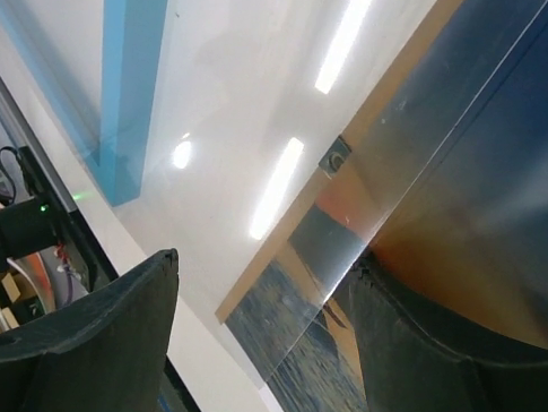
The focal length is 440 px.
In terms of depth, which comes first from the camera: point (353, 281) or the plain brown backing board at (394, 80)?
The plain brown backing board at (394, 80).
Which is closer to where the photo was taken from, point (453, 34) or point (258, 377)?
Point (453, 34).
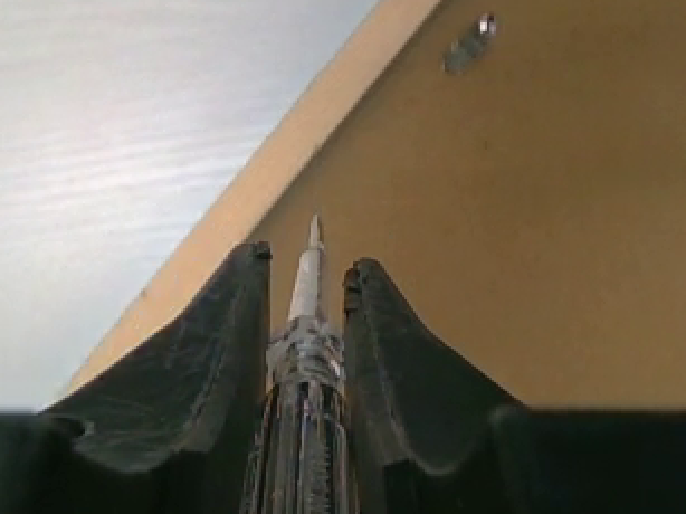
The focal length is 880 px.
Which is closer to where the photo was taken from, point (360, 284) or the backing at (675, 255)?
Point (360, 284).
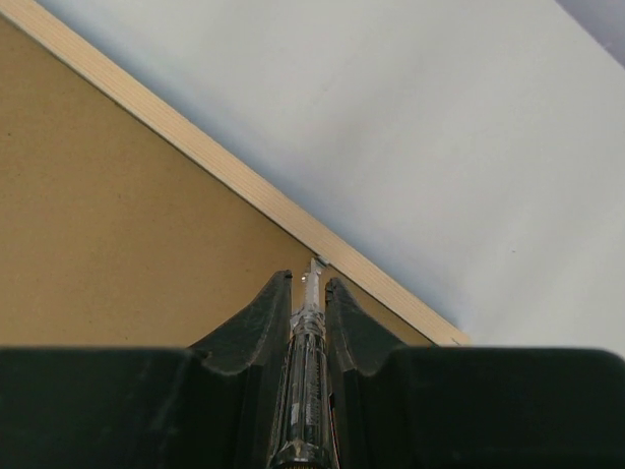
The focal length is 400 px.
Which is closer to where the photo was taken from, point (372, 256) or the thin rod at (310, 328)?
The thin rod at (310, 328).
